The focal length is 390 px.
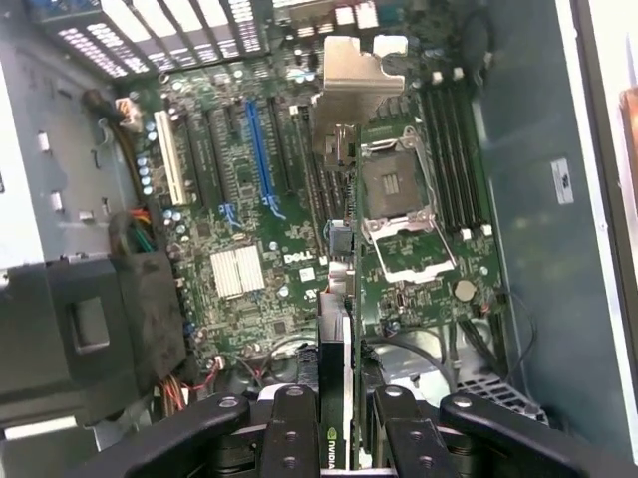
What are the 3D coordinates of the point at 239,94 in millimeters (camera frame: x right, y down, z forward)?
(-74, -141, 368)

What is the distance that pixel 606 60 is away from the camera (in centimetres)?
22.7

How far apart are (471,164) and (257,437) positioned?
344 millimetres

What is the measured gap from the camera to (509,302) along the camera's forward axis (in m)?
0.375

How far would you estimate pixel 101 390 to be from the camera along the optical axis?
24.1cm

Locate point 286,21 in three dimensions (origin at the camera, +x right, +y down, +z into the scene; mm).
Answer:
(-28, -197, 345)

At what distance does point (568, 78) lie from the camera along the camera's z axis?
9.27 inches

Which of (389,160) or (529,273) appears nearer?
(529,273)

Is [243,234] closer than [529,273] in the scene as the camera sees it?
No

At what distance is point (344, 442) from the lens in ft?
0.431

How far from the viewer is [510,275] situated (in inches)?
14.42

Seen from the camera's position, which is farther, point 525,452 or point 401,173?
point 401,173

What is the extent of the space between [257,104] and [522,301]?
304mm

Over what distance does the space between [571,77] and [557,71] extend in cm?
2.0

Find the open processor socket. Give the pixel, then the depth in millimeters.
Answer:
[399, 213], 373 millimeters

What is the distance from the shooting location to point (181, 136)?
0.366m

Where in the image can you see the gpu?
(341, 299)

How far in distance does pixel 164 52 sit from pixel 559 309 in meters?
0.379

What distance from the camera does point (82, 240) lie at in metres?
0.267
